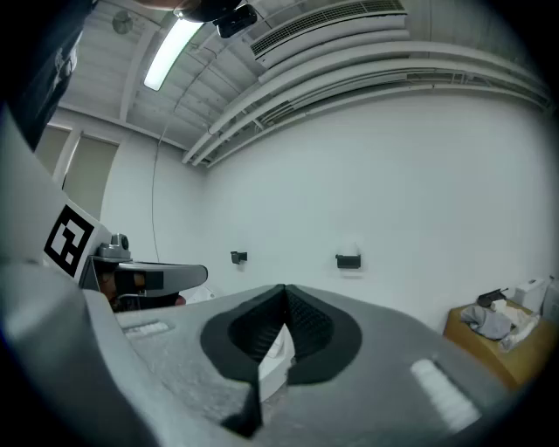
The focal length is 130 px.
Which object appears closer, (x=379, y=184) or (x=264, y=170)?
(x=379, y=184)

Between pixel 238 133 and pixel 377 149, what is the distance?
211.2 centimetres

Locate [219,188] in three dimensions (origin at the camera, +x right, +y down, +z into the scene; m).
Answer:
(-0.988, -0.536, 1.986)

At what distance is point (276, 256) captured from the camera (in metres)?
1.259

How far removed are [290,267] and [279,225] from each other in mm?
412

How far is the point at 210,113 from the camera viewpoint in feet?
5.184

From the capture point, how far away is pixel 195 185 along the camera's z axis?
2.169 meters

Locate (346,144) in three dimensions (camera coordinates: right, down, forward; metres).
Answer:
(0.582, -0.685, 1.009)

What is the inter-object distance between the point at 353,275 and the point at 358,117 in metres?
1.413

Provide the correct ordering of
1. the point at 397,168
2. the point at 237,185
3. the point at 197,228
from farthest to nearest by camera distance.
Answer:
the point at 197,228, the point at 237,185, the point at 397,168

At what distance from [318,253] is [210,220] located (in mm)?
1769

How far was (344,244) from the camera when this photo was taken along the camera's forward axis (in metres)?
0.944

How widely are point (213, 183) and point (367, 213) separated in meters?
2.292

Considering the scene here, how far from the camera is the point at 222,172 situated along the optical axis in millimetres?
2020

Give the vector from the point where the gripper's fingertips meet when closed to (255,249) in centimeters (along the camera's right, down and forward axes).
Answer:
(-27.1, 25.5, 130.8)

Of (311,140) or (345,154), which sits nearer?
(345,154)

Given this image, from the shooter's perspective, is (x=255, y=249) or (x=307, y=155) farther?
(x=255, y=249)

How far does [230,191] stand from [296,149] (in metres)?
1.087

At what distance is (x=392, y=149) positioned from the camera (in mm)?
793

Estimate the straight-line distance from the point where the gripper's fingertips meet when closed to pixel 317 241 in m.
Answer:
1.012

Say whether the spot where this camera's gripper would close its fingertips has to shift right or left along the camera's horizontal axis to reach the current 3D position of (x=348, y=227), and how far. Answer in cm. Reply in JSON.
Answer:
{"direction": "right", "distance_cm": 52.1}

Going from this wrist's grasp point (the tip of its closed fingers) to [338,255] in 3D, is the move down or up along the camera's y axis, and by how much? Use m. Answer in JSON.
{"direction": "down", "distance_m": 0.207}

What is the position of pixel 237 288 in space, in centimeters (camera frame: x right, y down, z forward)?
(-55.0, 84.7, 151.0)

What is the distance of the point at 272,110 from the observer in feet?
4.312

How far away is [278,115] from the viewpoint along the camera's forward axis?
1355 mm

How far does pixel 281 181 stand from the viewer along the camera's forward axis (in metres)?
1.333

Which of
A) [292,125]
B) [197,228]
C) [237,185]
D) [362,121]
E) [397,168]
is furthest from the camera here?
[197,228]
